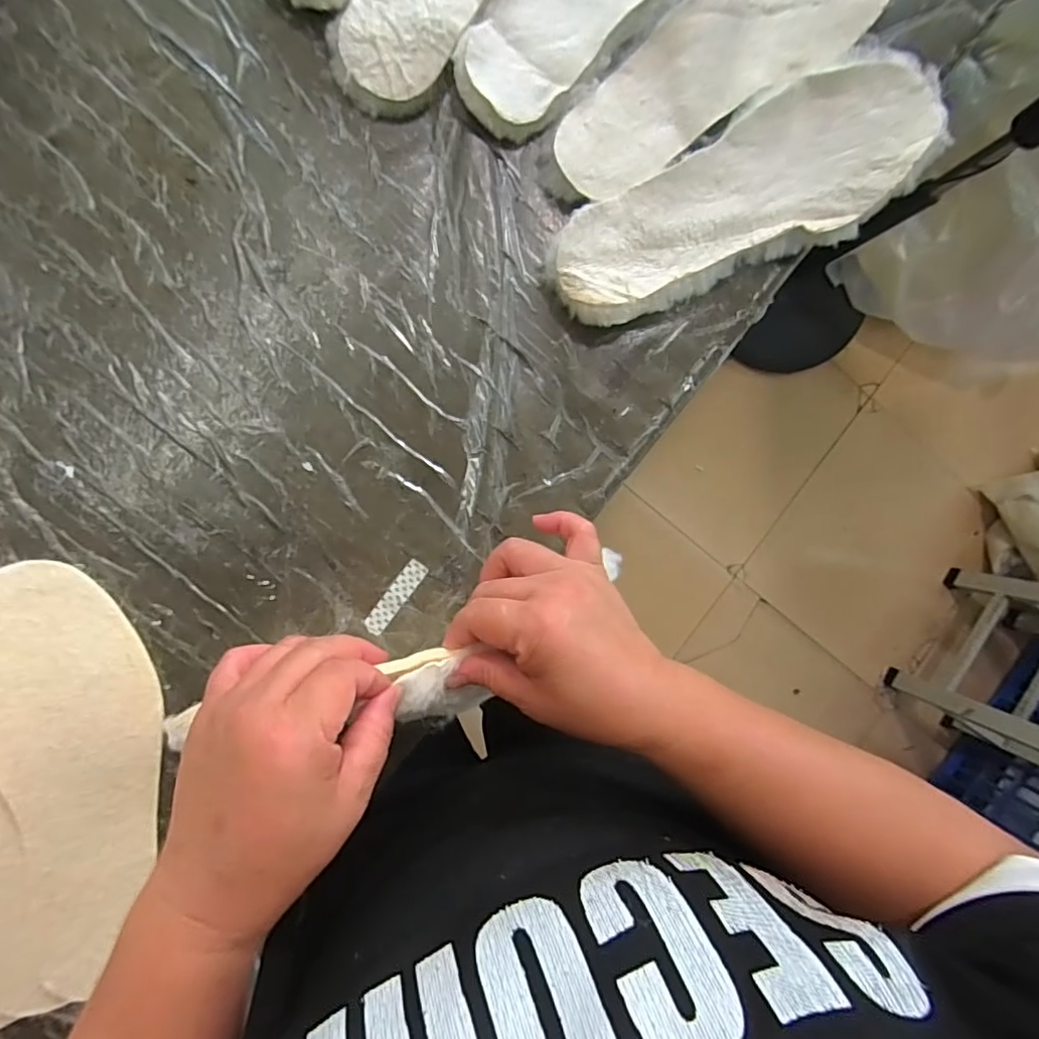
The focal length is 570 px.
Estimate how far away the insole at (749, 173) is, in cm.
38.3
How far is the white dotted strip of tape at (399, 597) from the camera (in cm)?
39.5
